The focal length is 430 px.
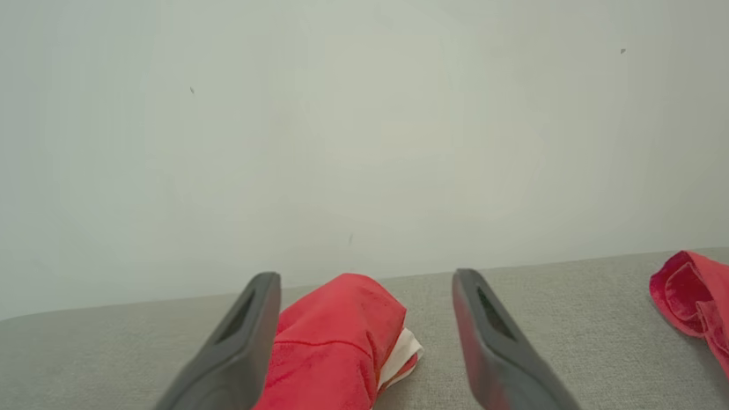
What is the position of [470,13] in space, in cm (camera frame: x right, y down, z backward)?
(13.3, -23.9, -55.4)

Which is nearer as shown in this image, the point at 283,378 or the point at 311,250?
the point at 283,378

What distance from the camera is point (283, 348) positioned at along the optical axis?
0.765ft

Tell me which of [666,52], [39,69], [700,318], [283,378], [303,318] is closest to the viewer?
[283,378]

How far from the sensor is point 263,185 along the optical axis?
0.665m

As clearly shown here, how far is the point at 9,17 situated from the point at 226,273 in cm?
49.7

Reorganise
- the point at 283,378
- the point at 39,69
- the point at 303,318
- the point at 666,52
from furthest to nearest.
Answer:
the point at 39,69 > the point at 666,52 > the point at 303,318 > the point at 283,378

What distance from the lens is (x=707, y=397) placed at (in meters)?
0.244

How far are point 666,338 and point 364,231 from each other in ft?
1.398

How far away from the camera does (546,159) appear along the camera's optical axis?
1.928ft

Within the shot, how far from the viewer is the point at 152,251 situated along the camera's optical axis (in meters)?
0.732

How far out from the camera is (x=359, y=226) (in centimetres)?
66.0

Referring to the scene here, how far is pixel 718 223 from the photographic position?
0.573 meters

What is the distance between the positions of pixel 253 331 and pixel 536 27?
1.875ft

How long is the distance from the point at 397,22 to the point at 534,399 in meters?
0.568

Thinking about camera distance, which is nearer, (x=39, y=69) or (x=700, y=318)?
(x=700, y=318)

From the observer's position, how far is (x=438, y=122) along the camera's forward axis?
0.597 metres

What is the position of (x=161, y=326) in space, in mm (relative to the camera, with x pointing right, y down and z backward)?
(-217, 131, -462)

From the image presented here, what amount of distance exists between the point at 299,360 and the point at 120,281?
26.38 inches

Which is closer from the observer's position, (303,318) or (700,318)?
(303,318)

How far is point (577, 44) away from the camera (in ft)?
1.781

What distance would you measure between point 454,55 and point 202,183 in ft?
1.361

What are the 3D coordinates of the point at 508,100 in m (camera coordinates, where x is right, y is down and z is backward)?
(0.190, -0.137, -0.575)
